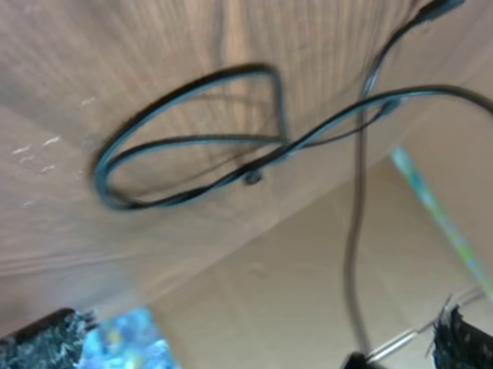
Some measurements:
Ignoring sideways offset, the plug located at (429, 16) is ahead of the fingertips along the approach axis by 197 mm.
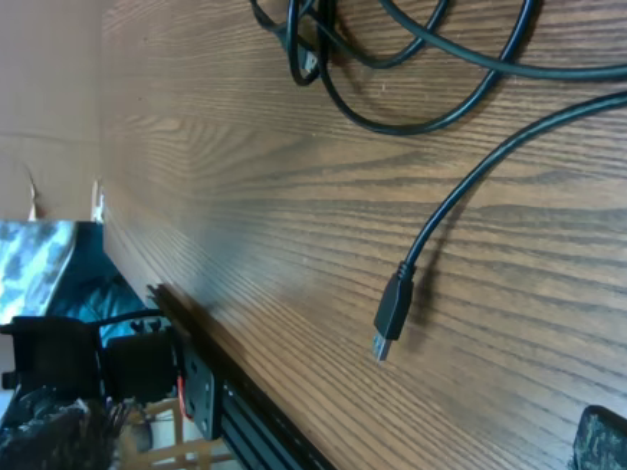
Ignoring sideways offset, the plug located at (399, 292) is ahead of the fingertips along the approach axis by 120 mm.
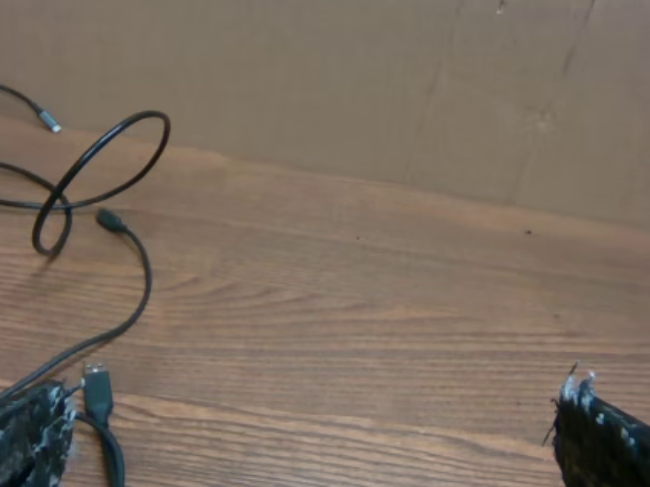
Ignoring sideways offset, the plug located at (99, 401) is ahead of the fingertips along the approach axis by 136 mm.
